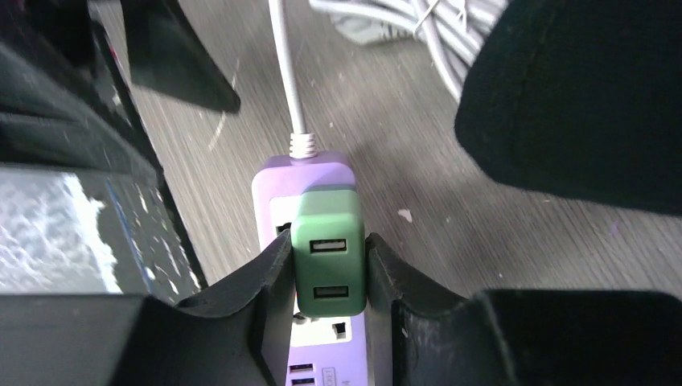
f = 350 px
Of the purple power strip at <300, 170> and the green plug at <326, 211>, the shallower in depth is the green plug.
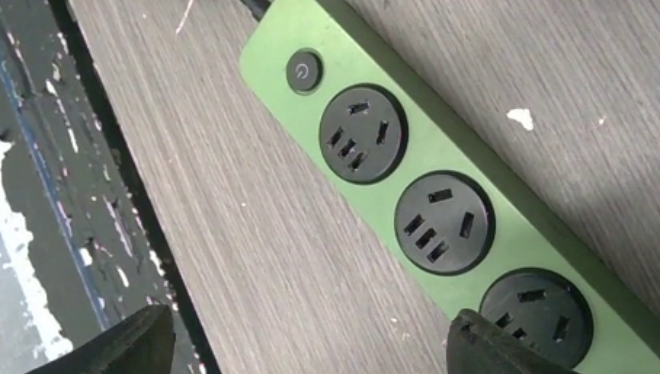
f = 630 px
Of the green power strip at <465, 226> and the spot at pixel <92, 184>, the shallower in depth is the green power strip at <465, 226>.
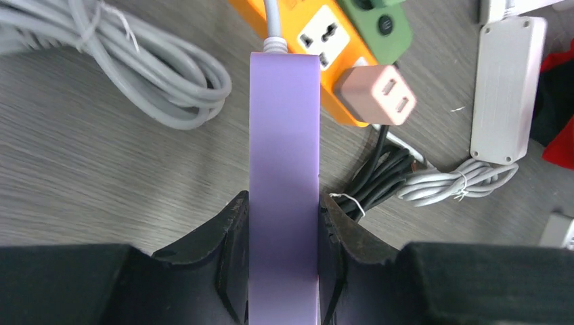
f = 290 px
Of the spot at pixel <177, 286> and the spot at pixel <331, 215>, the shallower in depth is the spot at pixel <177, 286>.
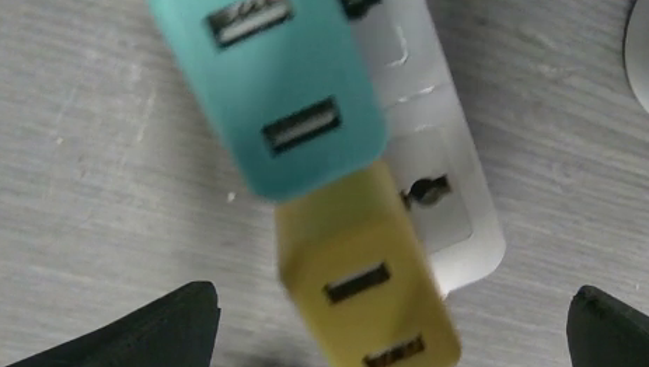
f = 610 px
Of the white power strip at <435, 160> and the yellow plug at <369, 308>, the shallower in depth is the yellow plug.
